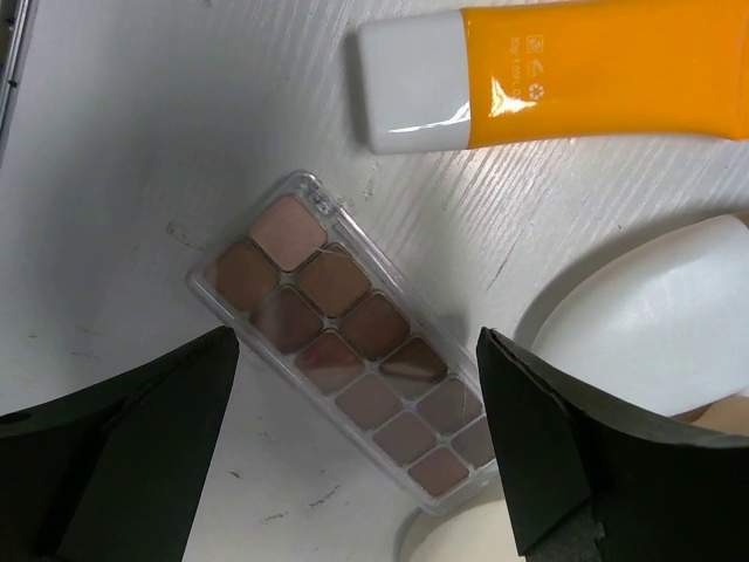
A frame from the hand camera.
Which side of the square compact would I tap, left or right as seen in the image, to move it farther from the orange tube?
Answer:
right
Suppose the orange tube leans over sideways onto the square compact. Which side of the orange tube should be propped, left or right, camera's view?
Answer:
left
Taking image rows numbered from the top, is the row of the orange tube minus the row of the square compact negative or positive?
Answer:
negative
